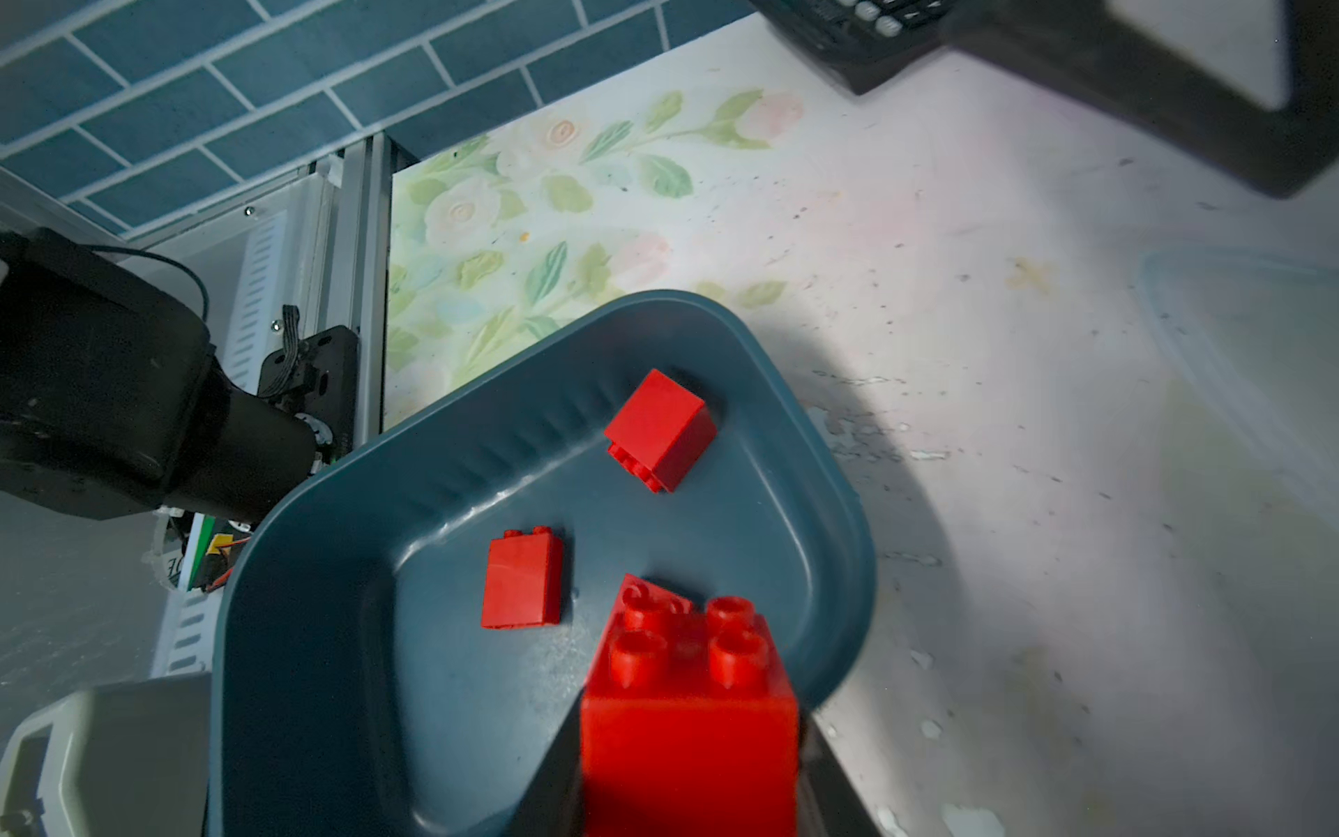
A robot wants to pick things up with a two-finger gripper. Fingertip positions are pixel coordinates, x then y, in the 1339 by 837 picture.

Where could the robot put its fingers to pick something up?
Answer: [[482, 582], [583, 574]]

